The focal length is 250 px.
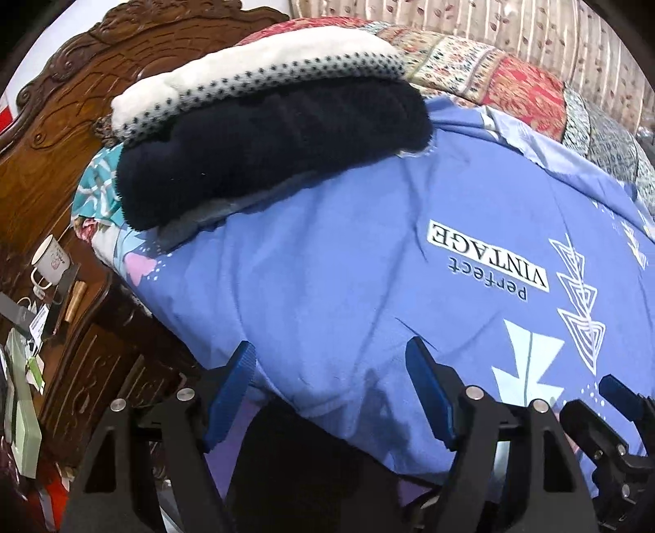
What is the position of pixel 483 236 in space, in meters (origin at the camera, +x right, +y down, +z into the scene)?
(0.184, -0.050, 0.257)

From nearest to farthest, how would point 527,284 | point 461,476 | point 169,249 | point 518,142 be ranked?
1. point 461,476
2. point 527,284
3. point 169,249
4. point 518,142

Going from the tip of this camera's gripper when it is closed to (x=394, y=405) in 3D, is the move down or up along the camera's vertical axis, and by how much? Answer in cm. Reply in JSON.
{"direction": "down", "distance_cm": 5.9}

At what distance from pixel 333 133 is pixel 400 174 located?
0.11m

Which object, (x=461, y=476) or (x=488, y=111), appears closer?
(x=461, y=476)

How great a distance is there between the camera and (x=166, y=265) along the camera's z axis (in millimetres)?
278

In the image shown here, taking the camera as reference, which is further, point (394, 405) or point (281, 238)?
point (281, 238)

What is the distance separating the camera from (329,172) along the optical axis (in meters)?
0.34

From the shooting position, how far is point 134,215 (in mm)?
222

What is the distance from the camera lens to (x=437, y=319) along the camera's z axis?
20.0 cm

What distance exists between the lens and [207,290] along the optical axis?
248 mm

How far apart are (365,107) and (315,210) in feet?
0.57

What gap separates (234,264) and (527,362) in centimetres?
31.9

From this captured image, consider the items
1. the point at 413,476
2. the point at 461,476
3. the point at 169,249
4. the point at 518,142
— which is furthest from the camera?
the point at 518,142

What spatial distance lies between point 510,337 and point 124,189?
43.7cm

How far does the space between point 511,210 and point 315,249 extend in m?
0.29

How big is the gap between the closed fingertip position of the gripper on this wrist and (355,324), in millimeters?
73

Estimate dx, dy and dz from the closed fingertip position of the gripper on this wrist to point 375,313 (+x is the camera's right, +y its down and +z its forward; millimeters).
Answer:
(38, -6, 73)

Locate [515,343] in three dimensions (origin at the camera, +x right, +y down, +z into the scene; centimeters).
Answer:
(17.8, 6.2, 18.6)

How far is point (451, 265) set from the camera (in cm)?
23.4

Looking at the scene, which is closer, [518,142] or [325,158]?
[325,158]

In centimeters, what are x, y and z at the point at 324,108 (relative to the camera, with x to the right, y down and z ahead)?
(-0.5, -22.3, 27.4)

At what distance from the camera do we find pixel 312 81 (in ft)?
0.86

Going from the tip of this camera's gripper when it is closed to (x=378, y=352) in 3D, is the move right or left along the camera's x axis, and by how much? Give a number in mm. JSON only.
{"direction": "right", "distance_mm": 38}

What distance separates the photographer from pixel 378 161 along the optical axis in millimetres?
352

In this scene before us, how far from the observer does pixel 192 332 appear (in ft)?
0.80

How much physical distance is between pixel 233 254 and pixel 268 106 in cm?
18.9
